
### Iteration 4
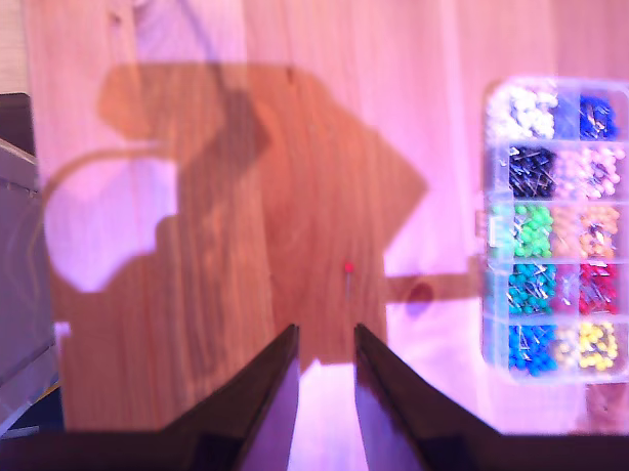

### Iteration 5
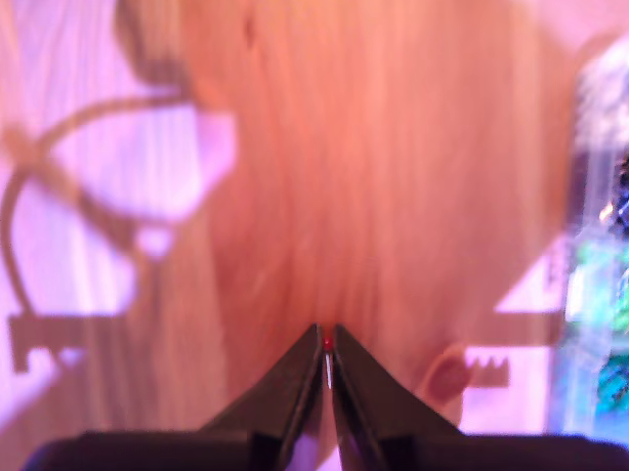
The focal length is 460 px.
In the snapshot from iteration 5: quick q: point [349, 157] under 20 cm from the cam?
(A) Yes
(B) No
A
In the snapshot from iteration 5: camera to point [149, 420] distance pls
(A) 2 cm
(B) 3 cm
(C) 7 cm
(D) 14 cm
D
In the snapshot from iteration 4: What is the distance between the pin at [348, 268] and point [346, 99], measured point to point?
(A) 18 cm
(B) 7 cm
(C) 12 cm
B
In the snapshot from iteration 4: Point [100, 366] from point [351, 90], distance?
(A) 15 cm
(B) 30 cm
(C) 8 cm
A
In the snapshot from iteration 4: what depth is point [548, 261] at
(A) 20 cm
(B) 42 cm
A
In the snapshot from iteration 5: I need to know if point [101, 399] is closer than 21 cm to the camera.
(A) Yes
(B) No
A
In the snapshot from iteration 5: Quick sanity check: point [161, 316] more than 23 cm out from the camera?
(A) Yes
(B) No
B
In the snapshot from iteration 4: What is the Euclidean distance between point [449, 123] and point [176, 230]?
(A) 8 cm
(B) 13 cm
B
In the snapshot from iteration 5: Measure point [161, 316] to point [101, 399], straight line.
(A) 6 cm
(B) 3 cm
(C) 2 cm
B
